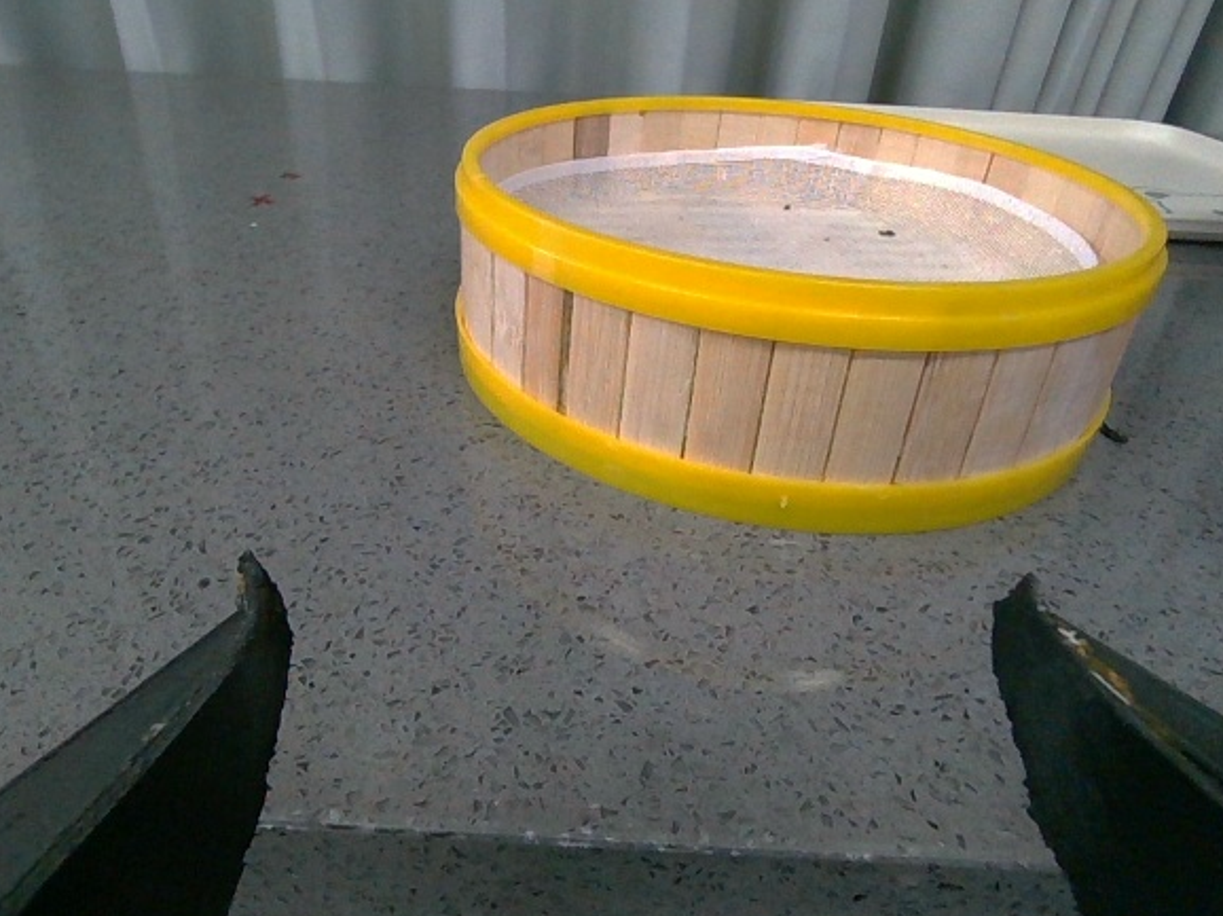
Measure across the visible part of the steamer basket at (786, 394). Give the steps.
True span ≈ 18.6 cm
Opposite edges: (462, 275), (1122, 353)
Span in the image = √((1122 - 462)² + (353 - 275)²) = 665 px
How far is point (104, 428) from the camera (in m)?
0.252
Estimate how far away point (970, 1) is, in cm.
68.8
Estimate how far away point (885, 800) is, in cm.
15.4
